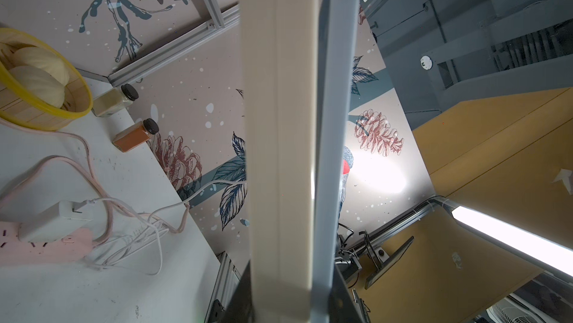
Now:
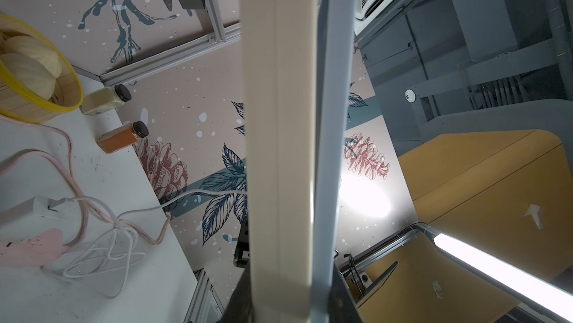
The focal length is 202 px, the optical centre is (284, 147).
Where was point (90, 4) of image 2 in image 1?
[85, 5]
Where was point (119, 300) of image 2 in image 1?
[150, 284]
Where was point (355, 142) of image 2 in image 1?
[366, 119]
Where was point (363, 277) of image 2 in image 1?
[379, 252]
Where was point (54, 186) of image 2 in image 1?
[79, 188]
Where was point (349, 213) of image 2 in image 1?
[363, 191]
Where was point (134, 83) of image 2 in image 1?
[141, 80]
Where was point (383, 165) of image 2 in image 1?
[396, 141]
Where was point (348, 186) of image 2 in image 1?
[361, 164]
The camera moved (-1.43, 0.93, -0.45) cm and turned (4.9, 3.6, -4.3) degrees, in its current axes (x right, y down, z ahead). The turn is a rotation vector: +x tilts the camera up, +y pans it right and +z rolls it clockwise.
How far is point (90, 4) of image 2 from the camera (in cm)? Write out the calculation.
Match in image 1: (85, 5)
Lens distortion: small, but non-square pixels can throw off triangulation
Depth ≈ 46.9 cm
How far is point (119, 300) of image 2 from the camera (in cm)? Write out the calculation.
Match in image 1: (150, 284)
Lens distortion: small, but non-square pixels can throw off triangulation
Depth ≈ 40.6 cm
